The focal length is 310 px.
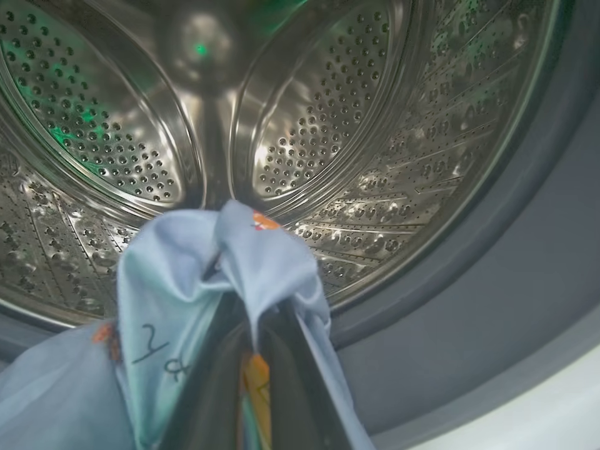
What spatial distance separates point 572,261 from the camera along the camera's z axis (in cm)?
11.9

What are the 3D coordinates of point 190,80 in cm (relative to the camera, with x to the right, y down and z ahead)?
(-12.6, -16.6, 34.3)

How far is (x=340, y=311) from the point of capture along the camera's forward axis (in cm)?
20.5

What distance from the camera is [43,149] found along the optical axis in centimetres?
35.3

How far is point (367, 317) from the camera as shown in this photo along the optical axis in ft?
0.622

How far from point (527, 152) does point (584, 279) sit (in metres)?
0.065

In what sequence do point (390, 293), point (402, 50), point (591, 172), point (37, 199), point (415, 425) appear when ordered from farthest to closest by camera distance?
1. point (402, 50)
2. point (37, 199)
3. point (390, 293)
4. point (415, 425)
5. point (591, 172)

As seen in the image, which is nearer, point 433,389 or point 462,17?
point 433,389

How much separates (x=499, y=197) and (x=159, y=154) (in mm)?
380

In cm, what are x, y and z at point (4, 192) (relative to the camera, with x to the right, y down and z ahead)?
(-31.3, -3.6, 28.3)

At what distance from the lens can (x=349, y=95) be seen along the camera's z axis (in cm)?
42.1

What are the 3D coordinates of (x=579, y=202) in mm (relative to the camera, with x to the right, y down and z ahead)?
(103, -8, 120)

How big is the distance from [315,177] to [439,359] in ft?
1.135

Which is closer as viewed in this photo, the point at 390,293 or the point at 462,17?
the point at 390,293

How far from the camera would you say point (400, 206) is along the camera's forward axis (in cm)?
35.9

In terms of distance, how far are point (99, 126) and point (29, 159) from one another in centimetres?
9.5

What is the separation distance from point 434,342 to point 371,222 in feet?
0.774

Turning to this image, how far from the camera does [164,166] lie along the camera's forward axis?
40.7 cm

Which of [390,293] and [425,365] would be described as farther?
[390,293]

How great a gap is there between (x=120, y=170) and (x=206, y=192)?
12.2 centimetres

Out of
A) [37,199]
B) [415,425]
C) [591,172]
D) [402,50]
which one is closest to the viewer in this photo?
[591,172]

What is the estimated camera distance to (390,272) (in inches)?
7.95

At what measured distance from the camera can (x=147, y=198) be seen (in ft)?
1.396
